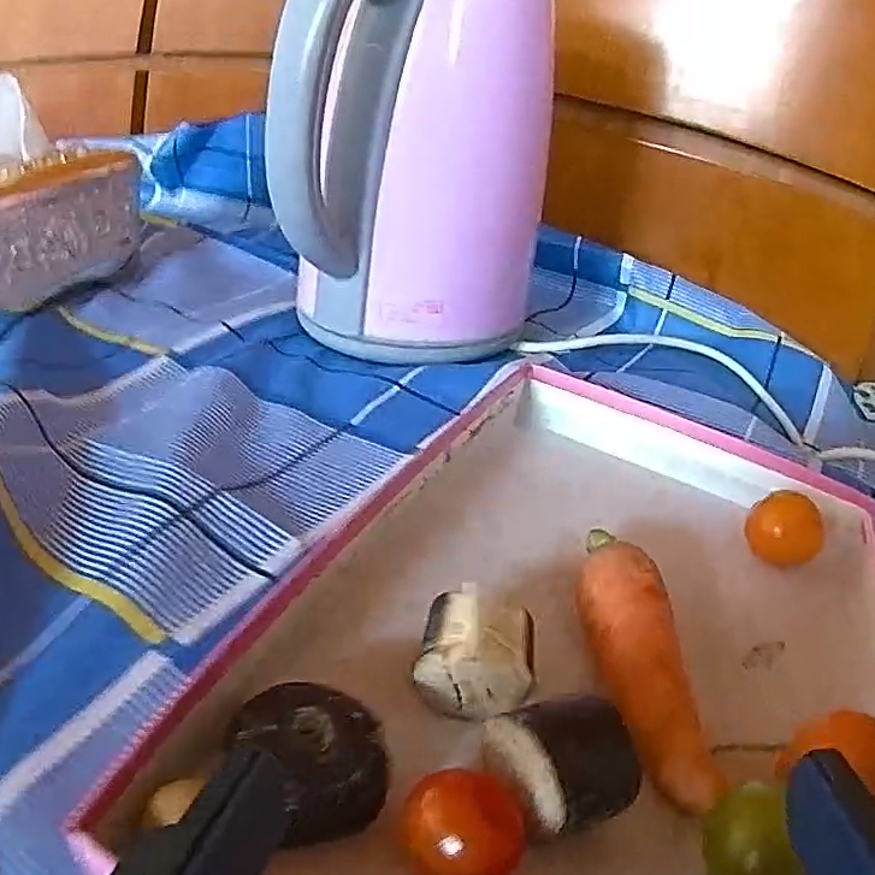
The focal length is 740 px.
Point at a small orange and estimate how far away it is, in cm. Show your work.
Location: (785, 526)
Edges: (784, 490), (784, 568)
Size in pixels = 568 - 490 = 78 px
Physical size ~ 3.4 cm
Distance = focal length * physical size / size in pixels = 740 * 3.4 / 78 = 32.3 cm
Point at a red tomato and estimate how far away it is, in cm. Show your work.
Location: (461, 827)
Edges: (398, 829), (526, 829)
Size in pixels = 526 - 398 = 128 px
Physical size ~ 2.9 cm
Distance = focal length * physical size / size in pixels = 740 * 2.9 / 128 = 16.8 cm
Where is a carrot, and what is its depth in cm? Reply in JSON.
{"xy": [642, 662], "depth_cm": 21.5}
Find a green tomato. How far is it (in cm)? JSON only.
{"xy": [750, 843], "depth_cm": 16.6}
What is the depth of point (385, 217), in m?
0.346
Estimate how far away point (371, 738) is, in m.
0.170
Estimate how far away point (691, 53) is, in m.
0.445
